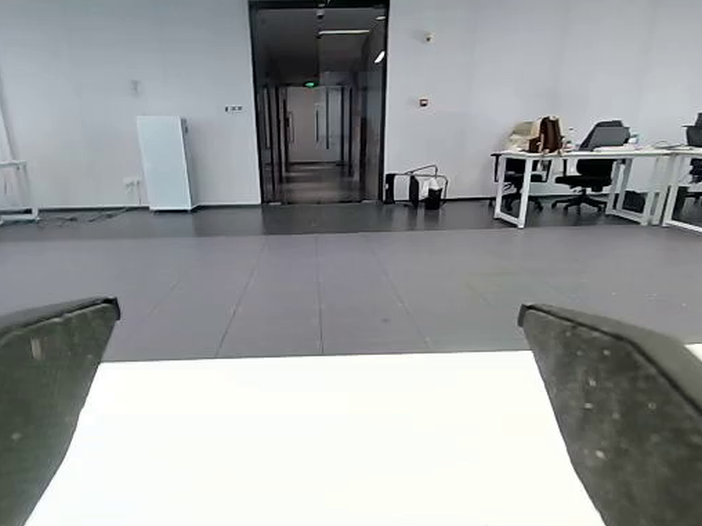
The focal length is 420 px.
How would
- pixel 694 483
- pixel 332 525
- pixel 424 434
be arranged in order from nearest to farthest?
pixel 694 483 → pixel 332 525 → pixel 424 434

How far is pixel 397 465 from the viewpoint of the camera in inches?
11.07

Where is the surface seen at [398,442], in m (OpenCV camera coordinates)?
(0.035, 0.132, 0.304)

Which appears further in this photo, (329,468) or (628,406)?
(329,468)

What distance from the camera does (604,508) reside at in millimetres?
70

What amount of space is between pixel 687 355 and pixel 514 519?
0.23 meters

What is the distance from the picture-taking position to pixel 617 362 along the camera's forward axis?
0.07 meters

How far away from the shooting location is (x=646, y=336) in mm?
69

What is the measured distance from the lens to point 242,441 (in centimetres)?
30.0

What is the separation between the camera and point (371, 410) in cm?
33.7

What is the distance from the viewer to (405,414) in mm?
334

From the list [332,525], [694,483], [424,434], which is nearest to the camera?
[694,483]

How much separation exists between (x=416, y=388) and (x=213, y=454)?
17.7cm

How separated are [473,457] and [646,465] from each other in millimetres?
255

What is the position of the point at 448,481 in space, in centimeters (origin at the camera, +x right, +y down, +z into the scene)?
(6.3, 14.2, 27.0)

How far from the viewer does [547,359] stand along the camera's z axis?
8.7cm

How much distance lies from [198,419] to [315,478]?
11.4 cm

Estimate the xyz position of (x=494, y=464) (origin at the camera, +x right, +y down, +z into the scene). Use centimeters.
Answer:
(9.6, 13.7, 28.5)

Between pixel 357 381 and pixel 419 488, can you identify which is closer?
pixel 419 488

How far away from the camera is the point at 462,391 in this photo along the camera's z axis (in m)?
0.36

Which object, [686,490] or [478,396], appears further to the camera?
[478,396]
